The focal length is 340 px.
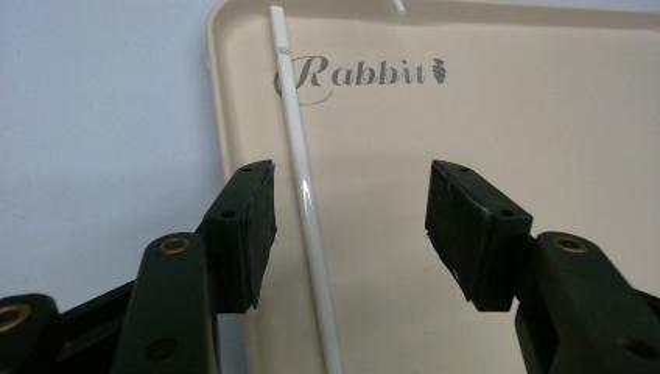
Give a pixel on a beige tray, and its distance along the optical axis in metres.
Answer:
[467, 117], 0.184 metres

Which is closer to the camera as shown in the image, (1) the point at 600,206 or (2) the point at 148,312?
(2) the point at 148,312

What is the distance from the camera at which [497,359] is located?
0.13 meters

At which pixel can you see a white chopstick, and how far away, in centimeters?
[304, 179], 14.3 centimeters

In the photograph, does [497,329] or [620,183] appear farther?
[620,183]

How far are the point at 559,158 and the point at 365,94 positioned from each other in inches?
4.55

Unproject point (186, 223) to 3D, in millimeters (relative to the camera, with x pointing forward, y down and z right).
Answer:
(128, 14, -55)

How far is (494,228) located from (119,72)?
0.16 m

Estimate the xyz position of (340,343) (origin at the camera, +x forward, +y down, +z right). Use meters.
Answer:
(0.119, 0.055, 0.004)

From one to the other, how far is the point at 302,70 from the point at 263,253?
111 millimetres

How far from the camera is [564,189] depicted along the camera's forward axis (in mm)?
178

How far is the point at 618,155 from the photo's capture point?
0.20m

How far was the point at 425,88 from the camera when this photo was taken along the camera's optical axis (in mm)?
187

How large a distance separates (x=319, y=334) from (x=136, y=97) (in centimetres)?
12.5

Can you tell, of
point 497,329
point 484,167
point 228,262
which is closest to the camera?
point 228,262

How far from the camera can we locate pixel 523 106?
0.20m

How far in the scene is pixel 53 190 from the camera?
0.400ft

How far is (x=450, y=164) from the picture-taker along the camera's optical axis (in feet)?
0.34

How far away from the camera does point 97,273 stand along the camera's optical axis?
0.11 m
